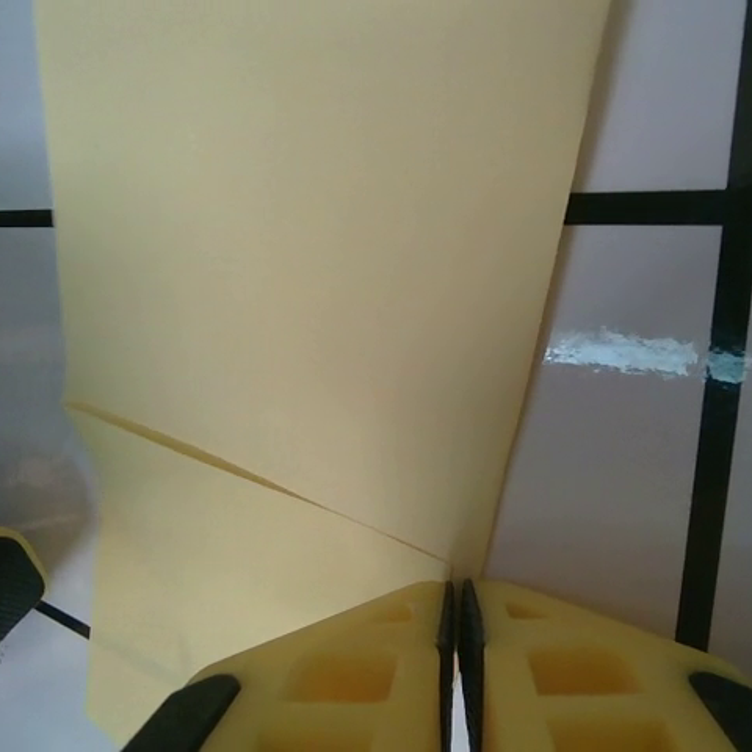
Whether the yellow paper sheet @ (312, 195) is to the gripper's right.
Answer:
no
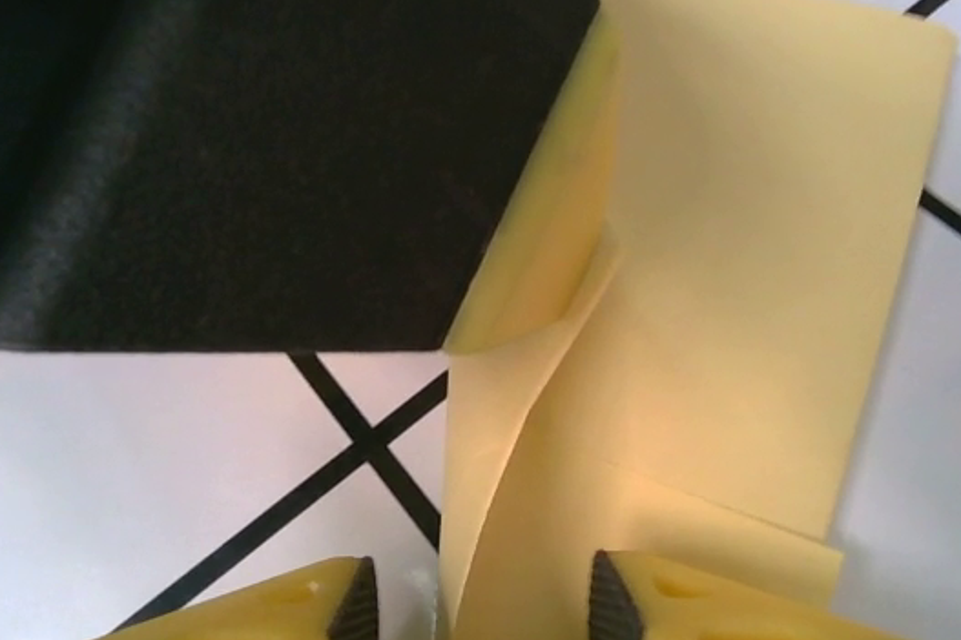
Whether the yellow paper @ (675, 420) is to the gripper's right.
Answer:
yes
